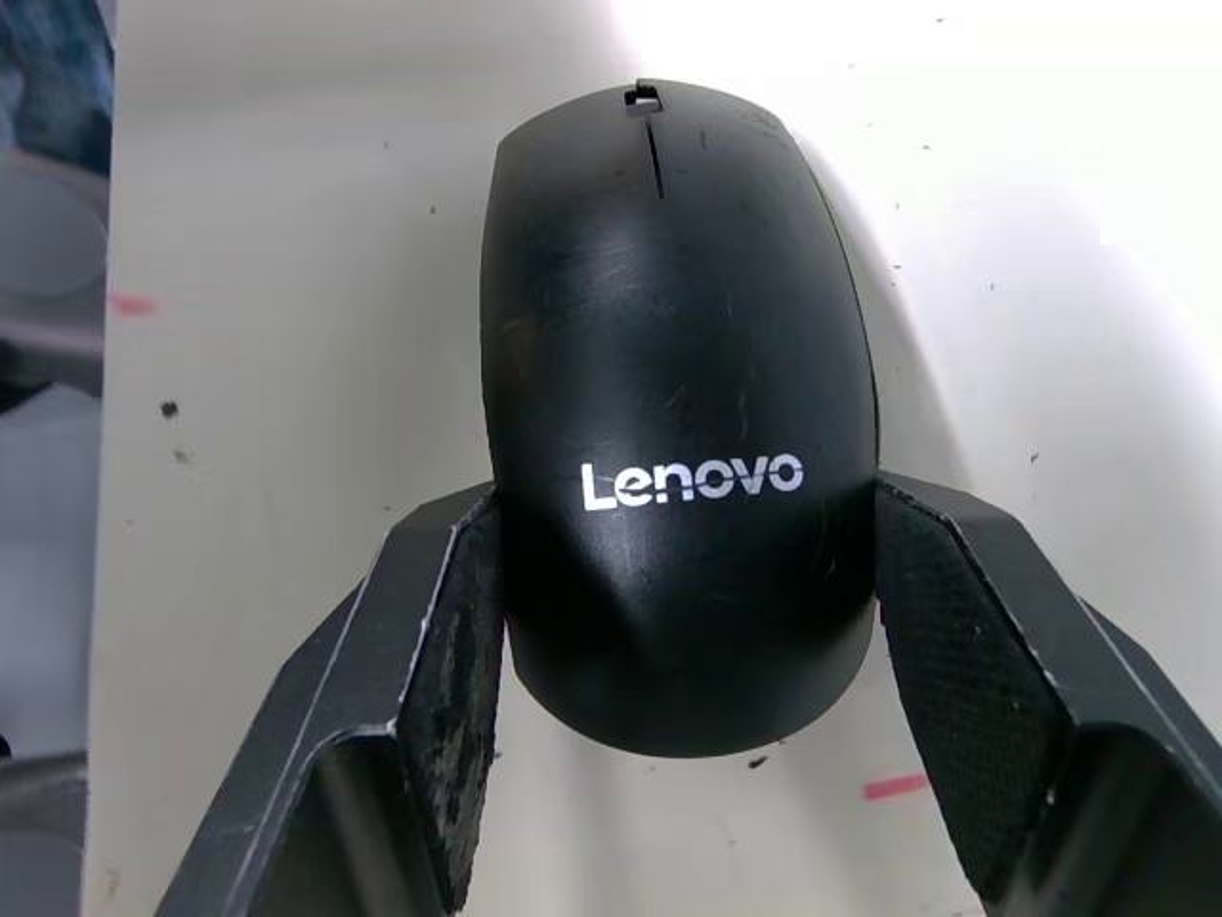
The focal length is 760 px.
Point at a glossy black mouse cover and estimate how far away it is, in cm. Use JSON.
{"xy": [680, 383], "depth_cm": 8.9}
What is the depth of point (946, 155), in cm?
16.2
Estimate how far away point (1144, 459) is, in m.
0.142
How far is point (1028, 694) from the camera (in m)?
0.060
